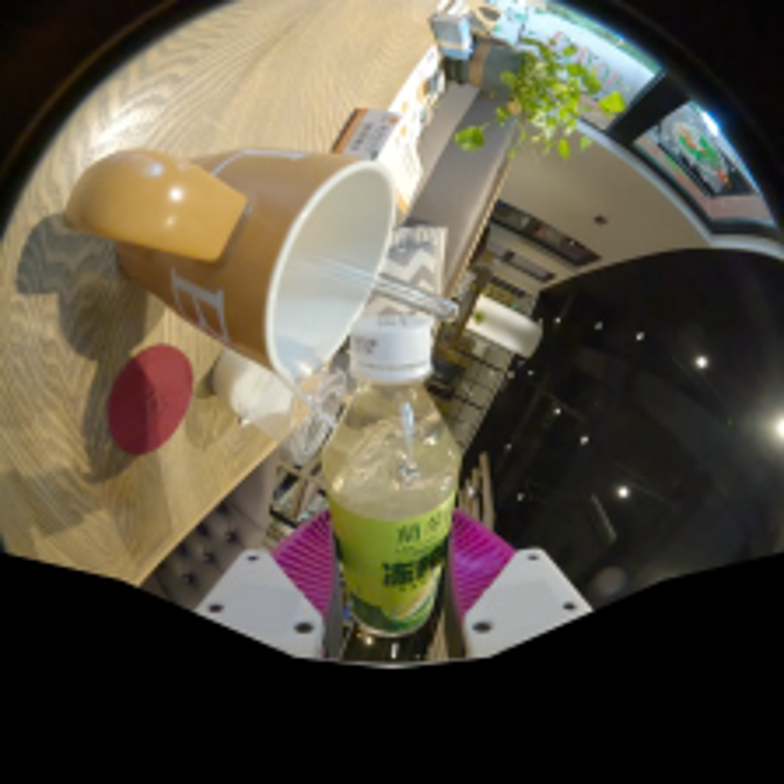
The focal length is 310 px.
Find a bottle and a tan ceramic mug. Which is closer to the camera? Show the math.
Bottle: pixel (390, 463), depth ≈ 9.5 cm
Tan ceramic mug: pixel (274, 253), depth ≈ 6.5 cm
Depths: 6.5 < 9.5
Closer: tan ceramic mug
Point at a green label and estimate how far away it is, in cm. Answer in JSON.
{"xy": [390, 568], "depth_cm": 10.4}
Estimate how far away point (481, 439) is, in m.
6.249
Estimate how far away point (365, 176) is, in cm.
8.9
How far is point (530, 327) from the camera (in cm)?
483.3
